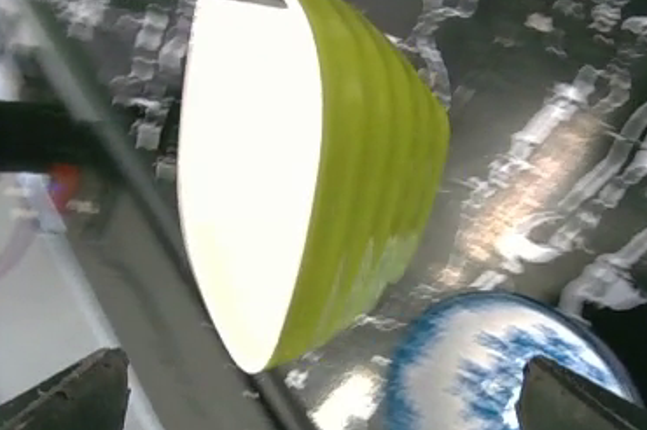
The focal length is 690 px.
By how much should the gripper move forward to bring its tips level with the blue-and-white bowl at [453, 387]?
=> 8.2 centimetres
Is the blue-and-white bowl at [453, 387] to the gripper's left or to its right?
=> right
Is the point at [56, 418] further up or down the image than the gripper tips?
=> down
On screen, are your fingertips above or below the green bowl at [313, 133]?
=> below
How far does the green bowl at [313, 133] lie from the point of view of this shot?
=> 13.9 centimetres
